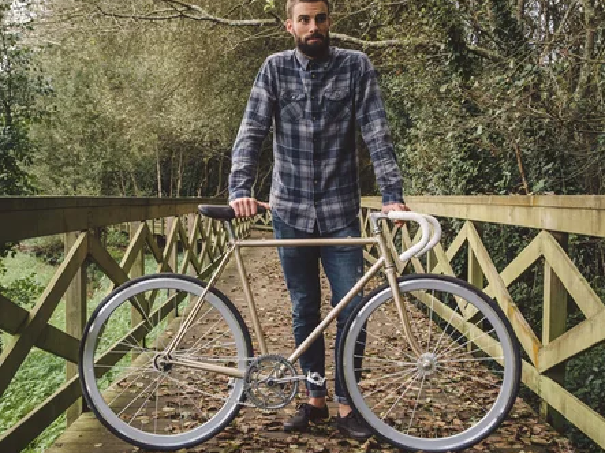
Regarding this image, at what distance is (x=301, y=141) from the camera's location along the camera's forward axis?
109 inches

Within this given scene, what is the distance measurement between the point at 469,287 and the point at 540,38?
19.1 feet

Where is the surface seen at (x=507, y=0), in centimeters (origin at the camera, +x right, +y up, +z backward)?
(232, 256, -732)

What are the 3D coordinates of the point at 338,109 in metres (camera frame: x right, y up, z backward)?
(0.15, 0.50, -2.77)

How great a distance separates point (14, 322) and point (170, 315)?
3.49 meters

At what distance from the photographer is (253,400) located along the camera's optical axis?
257 cm

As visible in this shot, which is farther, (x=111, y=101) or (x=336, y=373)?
(x=111, y=101)

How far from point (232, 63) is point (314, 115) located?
1163cm

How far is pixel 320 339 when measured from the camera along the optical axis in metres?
2.81

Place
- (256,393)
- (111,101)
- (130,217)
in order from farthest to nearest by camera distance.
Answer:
1. (111,101)
2. (130,217)
3. (256,393)

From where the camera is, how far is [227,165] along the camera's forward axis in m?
25.1

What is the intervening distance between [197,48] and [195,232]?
19.0 ft

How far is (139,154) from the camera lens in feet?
65.0

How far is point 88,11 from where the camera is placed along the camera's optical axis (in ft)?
33.9

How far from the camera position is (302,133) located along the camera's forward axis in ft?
9.09

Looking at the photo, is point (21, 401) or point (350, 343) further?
point (21, 401)

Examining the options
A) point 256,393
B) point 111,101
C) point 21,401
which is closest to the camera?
point 256,393

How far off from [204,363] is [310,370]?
51cm

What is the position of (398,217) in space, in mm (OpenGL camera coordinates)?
(373, 35, -2524)

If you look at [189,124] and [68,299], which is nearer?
[68,299]

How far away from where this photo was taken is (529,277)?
6926mm

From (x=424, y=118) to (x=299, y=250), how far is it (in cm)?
673

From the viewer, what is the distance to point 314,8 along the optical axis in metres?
2.64
